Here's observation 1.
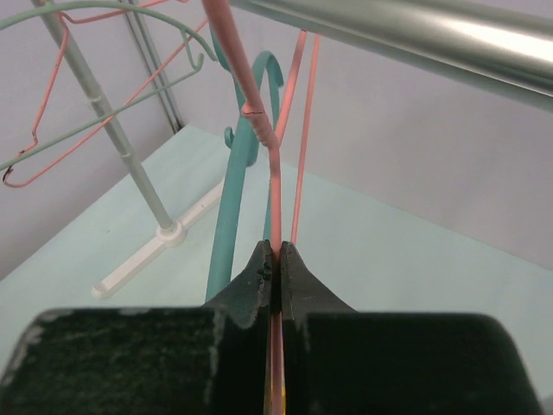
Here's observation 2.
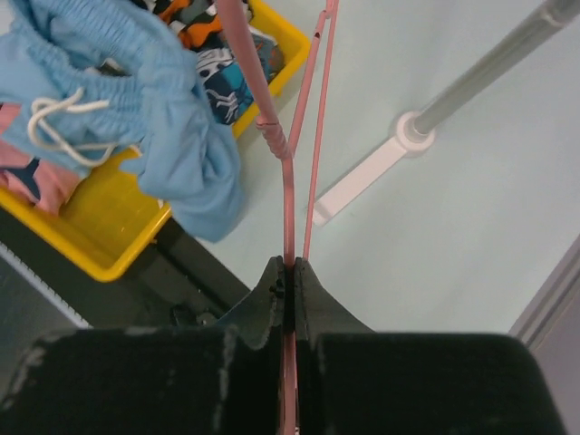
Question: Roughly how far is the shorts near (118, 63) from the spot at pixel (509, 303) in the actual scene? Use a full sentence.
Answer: The shorts near (118, 63) and the spot at pixel (509, 303) sit about 0.575 meters from each other.

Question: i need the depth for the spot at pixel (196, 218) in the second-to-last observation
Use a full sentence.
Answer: The camera sees the spot at pixel (196, 218) in the second-to-last observation at a depth of 0.750 meters.

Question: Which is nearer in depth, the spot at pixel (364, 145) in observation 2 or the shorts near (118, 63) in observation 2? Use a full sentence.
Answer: Of the spot at pixel (364, 145) in observation 2 and the shorts near (118, 63) in observation 2, the camera is closer to the shorts near (118, 63) in observation 2.

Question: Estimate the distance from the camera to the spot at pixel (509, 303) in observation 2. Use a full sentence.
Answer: Seen from the camera, the spot at pixel (509, 303) in observation 2 lies at a depth of 0.492 meters.

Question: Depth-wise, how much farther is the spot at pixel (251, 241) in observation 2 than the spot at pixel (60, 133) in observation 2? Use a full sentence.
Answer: The difference in camera distance, the spot at pixel (251, 241) in observation 2 minus the spot at pixel (60, 133) in observation 2, is 0.093 meters.

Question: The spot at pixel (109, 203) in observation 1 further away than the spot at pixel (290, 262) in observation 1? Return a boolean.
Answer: True

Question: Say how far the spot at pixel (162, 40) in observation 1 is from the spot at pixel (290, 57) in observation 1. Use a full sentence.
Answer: Between the spot at pixel (162, 40) in observation 1 and the spot at pixel (290, 57) in observation 1, the distance is 0.359 meters.

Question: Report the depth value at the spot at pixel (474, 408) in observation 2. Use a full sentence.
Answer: From the lens, the spot at pixel (474, 408) in observation 2 is about 0.030 meters away.

